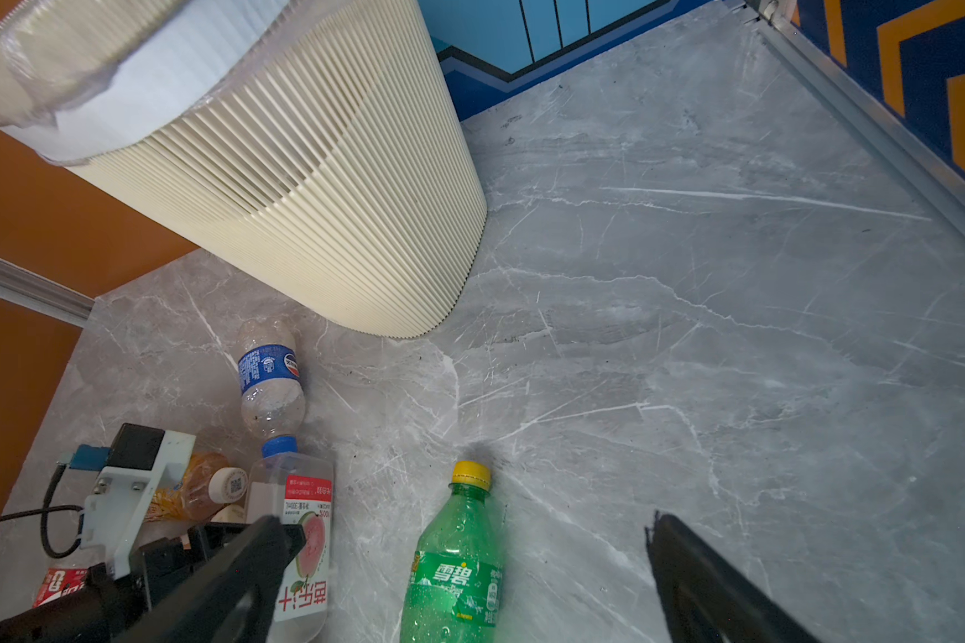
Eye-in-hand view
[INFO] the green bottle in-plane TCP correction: left by 0.6 cm / down by 15.2 cm
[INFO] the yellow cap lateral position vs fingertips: right by 0.4 cm
